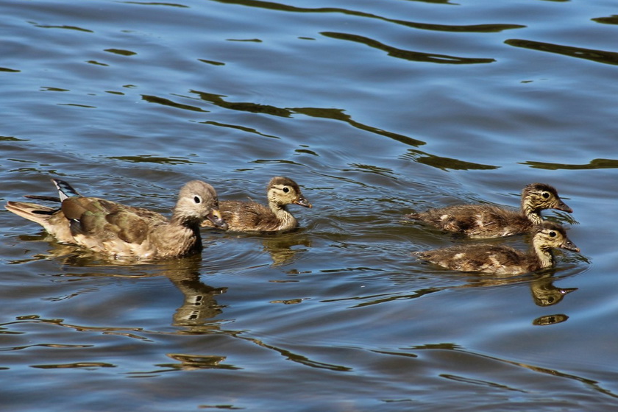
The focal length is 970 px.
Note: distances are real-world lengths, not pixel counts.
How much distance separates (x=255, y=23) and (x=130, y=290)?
1039 centimetres

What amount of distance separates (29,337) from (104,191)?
4.37 metres

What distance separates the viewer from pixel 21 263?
32.6 feet

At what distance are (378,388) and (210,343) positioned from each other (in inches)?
60.1

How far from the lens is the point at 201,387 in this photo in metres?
7.29

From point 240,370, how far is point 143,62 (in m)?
10.2

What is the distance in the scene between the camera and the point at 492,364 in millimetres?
7769

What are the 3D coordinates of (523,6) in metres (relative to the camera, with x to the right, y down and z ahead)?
(4.34, -4.04, 19.60)

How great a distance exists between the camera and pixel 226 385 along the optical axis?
24.0 ft

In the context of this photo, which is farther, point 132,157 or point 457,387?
point 132,157

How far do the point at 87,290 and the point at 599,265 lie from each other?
5225 mm

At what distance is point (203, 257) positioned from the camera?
10.6 m

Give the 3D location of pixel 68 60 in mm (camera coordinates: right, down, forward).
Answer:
(-4129, -2490, 16669)

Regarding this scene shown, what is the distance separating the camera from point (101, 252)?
10629 millimetres

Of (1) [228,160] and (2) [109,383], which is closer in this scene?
(2) [109,383]

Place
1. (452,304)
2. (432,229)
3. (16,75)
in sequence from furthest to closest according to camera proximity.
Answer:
(16,75)
(432,229)
(452,304)

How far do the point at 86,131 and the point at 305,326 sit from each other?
6622 mm

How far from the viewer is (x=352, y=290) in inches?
366

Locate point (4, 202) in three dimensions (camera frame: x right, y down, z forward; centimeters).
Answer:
(-367, -4, 1174)

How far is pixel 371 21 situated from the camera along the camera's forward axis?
18.7 metres

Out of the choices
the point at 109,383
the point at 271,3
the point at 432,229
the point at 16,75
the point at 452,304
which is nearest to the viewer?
the point at 109,383

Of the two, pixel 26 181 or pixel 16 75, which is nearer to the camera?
pixel 26 181

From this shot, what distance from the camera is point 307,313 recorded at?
8.69 metres
